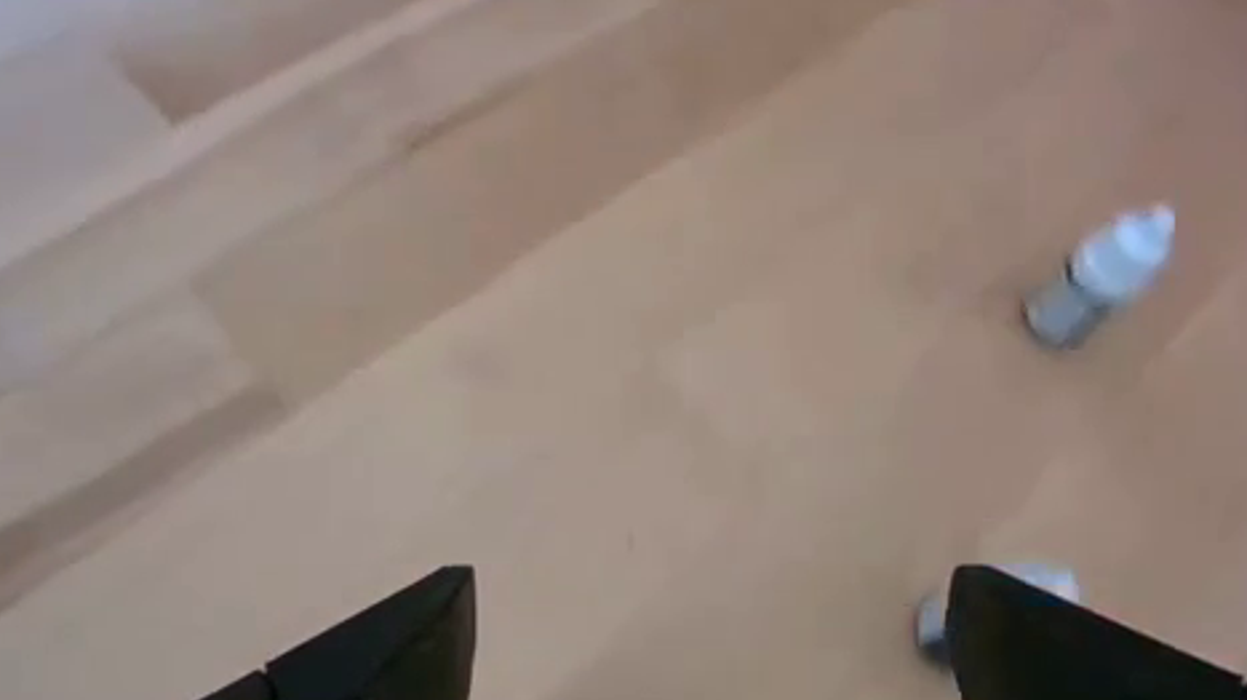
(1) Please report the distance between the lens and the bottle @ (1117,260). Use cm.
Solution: About 23 centimetres
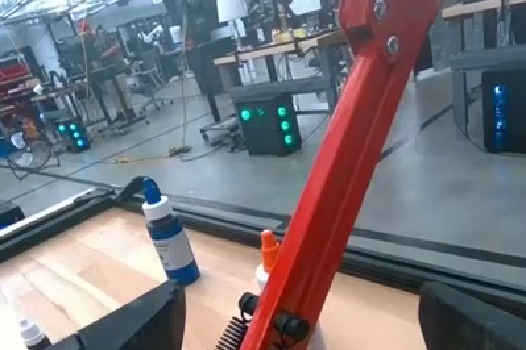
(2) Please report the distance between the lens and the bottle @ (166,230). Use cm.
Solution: About 43 centimetres
